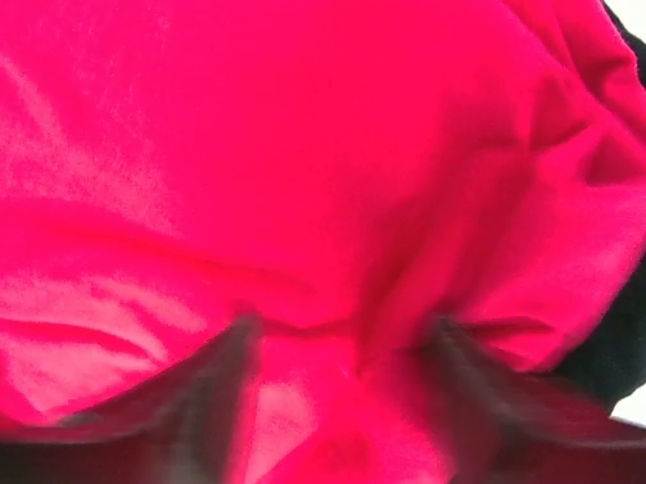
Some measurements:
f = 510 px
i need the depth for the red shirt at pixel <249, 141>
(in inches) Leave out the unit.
4.6

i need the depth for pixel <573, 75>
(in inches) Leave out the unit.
4.2

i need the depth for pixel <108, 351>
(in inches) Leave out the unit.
5.8

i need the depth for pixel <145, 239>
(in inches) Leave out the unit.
5.1

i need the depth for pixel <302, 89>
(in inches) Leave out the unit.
4.4

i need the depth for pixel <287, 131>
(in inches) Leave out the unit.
4.6

